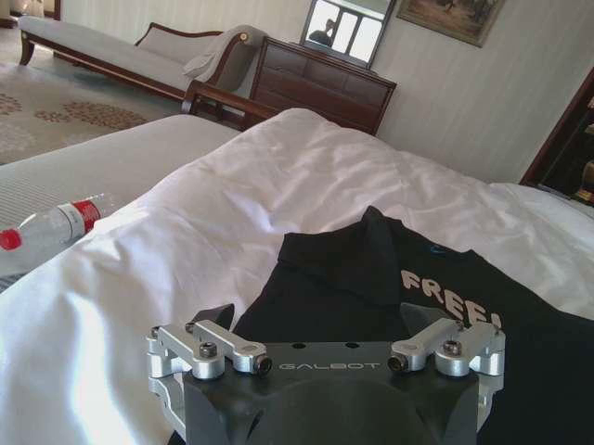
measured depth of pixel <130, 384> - 28 centimetres.
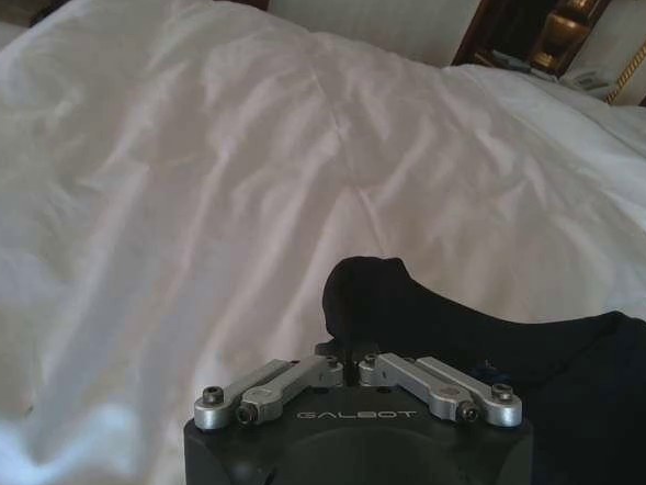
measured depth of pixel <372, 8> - 311 centimetres.
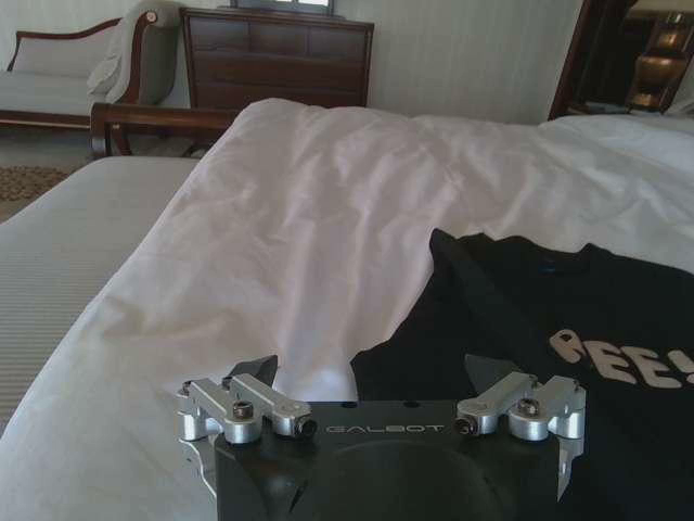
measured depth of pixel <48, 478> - 23 centimetres.
